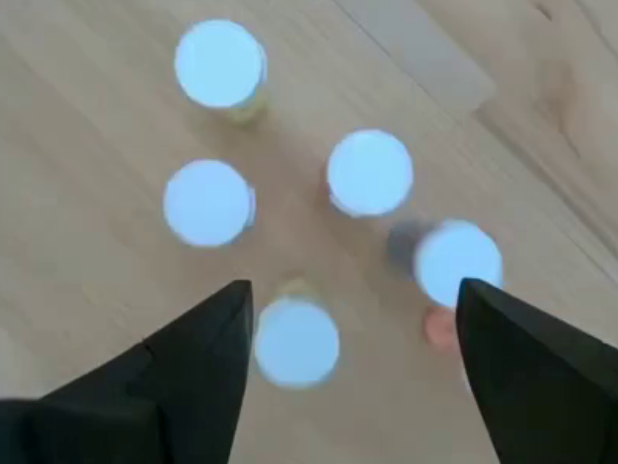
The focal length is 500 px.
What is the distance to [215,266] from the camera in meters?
0.218

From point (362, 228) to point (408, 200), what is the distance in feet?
0.078

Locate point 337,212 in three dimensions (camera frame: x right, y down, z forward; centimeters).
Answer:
(1.2, -0.9, 21.9)

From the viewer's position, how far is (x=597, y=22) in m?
0.263

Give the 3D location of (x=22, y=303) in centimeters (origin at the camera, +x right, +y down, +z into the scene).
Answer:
(-12.4, 3.1, 21.6)

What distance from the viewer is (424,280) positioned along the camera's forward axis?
0.160 metres

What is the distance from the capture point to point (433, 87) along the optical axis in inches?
10.24

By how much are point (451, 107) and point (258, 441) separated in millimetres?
190

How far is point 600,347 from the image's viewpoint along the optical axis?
7.3 centimetres

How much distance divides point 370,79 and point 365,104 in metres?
0.011

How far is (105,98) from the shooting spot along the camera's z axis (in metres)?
0.210

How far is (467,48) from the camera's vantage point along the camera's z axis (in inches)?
10.24

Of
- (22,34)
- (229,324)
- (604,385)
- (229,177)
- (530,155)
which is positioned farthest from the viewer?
(530,155)

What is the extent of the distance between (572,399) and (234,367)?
53 millimetres

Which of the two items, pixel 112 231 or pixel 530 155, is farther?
pixel 530 155

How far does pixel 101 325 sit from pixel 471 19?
0.778ft

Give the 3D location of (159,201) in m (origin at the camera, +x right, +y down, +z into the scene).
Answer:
(-0.064, -0.013, 0.215)

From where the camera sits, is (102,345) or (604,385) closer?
(604,385)

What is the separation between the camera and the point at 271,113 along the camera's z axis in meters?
0.213

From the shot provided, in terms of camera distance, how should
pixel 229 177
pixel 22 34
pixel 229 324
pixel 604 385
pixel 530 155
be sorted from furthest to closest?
pixel 530 155 → pixel 22 34 → pixel 229 177 → pixel 229 324 → pixel 604 385

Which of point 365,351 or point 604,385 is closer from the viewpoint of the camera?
point 604,385

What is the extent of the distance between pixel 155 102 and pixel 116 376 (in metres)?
0.169

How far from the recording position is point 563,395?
0.069 metres
